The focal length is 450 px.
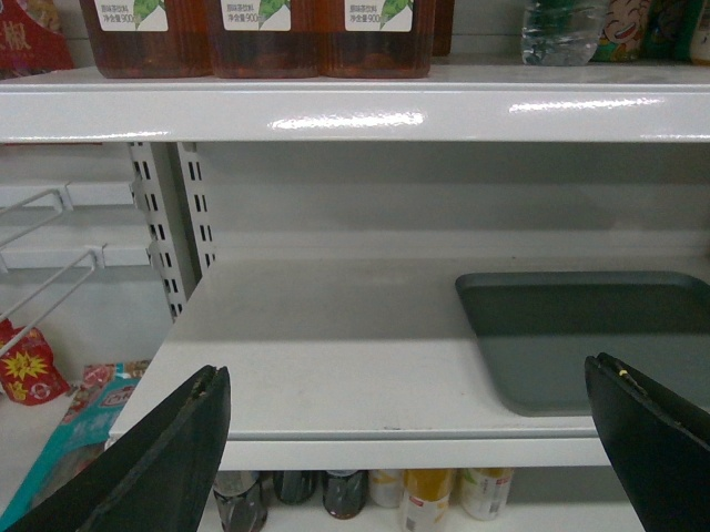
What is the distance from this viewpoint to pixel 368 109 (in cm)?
25.3

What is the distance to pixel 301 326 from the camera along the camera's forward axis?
0.543m

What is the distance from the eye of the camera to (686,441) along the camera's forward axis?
74 millimetres

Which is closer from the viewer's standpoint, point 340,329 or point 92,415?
point 340,329

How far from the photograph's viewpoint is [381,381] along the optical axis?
45.6 cm

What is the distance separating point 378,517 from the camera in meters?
0.625

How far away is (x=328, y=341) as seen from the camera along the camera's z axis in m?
0.515

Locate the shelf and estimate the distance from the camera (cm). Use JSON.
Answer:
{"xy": [322, 344], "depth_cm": 51.1}

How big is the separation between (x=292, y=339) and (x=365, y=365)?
0.097 m

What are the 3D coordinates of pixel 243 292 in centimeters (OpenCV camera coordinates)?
(-16.7, 2.5, 60.9)

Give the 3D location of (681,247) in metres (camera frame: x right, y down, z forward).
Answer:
(0.490, -0.040, 0.689)

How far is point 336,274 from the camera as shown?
0.650 m

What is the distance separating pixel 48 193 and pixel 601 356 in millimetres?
697

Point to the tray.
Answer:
[588,339]

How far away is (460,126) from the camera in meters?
0.256

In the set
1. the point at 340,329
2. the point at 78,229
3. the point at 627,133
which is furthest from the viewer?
the point at 78,229

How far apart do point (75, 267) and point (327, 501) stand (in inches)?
19.93

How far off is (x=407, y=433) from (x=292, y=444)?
10.3cm

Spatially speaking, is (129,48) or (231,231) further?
(231,231)
